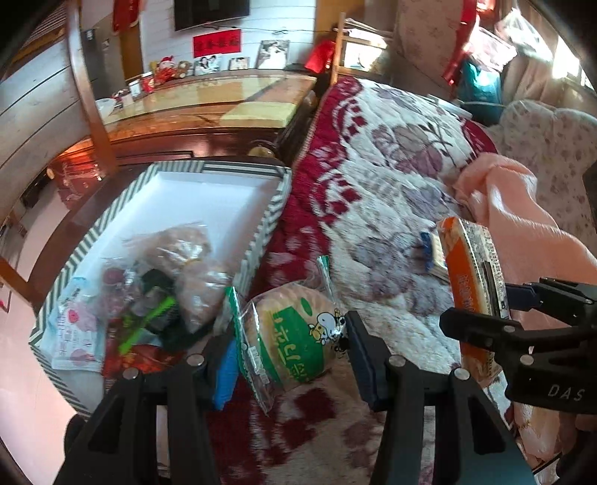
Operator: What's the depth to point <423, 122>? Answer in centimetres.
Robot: Around 40.4 cm.
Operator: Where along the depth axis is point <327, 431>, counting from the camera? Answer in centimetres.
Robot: It's 14.3 cm away.
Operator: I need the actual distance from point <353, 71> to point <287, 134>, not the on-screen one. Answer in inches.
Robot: Estimated: 37.4 in.
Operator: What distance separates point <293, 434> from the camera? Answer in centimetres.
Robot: Looks like 14.2 cm.
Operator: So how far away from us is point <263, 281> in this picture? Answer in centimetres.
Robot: I'd say 23.2 cm.
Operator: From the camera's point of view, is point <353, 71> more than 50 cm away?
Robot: Yes
